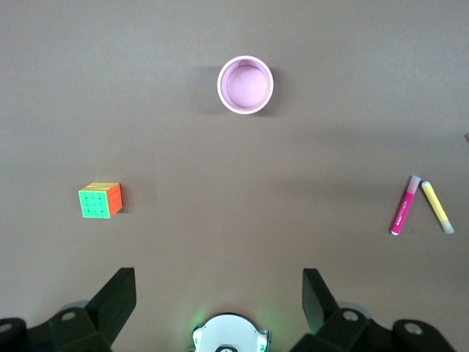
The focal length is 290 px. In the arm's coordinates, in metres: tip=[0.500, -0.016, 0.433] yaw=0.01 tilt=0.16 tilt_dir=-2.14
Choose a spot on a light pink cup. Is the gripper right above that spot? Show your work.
Light pink cup: pixel (245, 84)
Where the gripper would land: (250, 162)
Offset right in the image ≈ -0.007 m
Offset up in the image ≈ 0.152 m
Image right, in the arm's axes = (cos(yaw), sin(yaw)) = (cos(0.01), sin(0.01)) = (1.000, 0.010)
Image up, in the arm's axes = (-sin(yaw), cos(yaw)) = (-0.010, 1.000)
Move = offset right * image right + offset up * image up = -0.007 * (1.000, 0.010) + 0.152 * (-0.010, 1.000) = (-0.009, 0.152) m
New position = tip + move = (0.500, -0.016) + (-0.009, 0.152) = (0.491, 0.136) m
Length of the move = sqrt((-0.009)^2 + 0.152^2) = 0.152 m
Lined up (within 0.02 m)? 0.152 >= 0.02, so no
